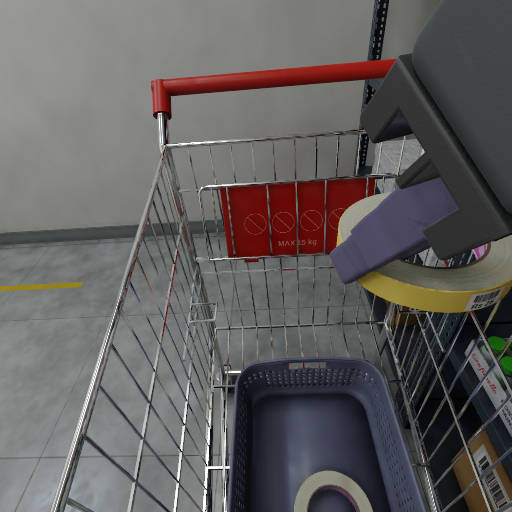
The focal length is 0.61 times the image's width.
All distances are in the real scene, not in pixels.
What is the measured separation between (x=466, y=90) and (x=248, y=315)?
4.704 feet

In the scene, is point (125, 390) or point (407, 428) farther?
point (125, 390)

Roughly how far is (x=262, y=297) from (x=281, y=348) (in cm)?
29.8

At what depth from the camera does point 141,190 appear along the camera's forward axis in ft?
5.97

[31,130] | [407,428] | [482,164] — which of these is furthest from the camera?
[31,130]

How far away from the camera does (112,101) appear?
1.52 meters

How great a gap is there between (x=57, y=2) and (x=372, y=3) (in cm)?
126.4

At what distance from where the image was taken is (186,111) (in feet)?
5.07

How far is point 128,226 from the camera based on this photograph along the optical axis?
1.97 metres

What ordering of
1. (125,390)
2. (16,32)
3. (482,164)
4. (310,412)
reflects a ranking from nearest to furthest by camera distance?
(482,164)
(310,412)
(125,390)
(16,32)

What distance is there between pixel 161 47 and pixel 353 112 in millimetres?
916

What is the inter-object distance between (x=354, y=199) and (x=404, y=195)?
0.52 meters

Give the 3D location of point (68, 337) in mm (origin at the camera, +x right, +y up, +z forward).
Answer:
(-848, -369, 1446)

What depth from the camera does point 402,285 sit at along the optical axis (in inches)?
7.49

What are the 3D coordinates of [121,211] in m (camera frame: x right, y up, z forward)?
(-0.804, 0.266, 1.912)

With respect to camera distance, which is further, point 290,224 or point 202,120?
point 202,120

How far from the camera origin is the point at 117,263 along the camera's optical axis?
1832 mm

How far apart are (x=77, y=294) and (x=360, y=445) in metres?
1.57

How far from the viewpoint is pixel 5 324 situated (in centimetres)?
153.8

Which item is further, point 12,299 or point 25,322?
point 12,299

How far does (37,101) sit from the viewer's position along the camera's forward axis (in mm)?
1525

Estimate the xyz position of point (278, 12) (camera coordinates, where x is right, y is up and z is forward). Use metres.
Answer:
(0.091, 0.989, 1.298)

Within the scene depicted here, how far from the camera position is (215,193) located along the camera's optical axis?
182.7cm
